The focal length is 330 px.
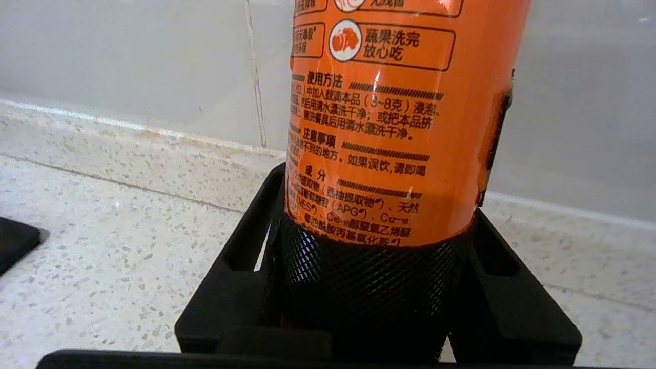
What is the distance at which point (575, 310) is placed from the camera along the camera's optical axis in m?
0.17

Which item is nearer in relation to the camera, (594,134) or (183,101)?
(594,134)

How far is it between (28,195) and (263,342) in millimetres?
282

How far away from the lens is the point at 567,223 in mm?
184

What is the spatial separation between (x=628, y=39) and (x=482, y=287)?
0.14 metres

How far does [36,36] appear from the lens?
220 mm

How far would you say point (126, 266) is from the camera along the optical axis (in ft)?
0.64

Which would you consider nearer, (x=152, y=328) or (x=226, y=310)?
(x=226, y=310)

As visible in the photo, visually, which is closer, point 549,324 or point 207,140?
point 549,324

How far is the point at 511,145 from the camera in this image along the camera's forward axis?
0.600 ft

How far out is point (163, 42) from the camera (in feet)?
0.65

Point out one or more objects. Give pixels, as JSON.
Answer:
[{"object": "orange dish-soap bottle", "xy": [390, 118]}]

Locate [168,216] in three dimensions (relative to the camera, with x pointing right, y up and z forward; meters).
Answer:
(-0.110, -0.019, 0.229)

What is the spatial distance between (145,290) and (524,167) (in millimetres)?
220

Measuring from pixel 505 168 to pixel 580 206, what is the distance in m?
0.05

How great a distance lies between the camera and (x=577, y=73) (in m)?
0.15

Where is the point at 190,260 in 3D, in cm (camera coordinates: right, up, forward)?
(-8.3, -4.2, 20.0)

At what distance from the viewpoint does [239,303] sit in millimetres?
75
